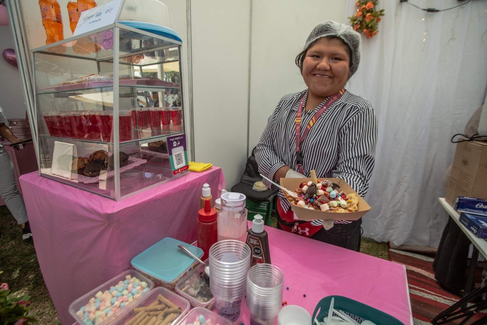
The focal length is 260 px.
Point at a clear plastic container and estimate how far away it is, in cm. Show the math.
Position in the image: (166, 262)
Edge pixels: (133, 267), (202, 255)
Size in the image = √((202 − 133)² + (267 − 255)²) = 70 px
True size ≈ 18.6 cm
Distance = focal length × true size / size in the image = 260 × 18.6 / 70 = 69.1 cm
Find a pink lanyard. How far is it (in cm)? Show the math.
Position in the image: (310, 125)
Edge pixels: (298, 171), (342, 89)
Size in the image = √((342 − 298)² + (171 − 89)²) = 93 px
True size ≈ 33.7 cm
Distance = focal length × true size / size in the image = 260 × 33.7 / 93 = 94.2 cm
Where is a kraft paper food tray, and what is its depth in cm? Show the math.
Position in the image: (320, 213)
Edge pixels: (282, 191), (370, 210)
Size in the image = √((370 − 282)² + (210 − 191)²) = 90 px
True size ≈ 23.6 cm
Distance = focal length × true size / size in the image = 260 × 23.6 / 90 = 68.2 cm
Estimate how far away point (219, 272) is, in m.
0.559
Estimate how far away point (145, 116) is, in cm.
84.1
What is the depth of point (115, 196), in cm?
70.8
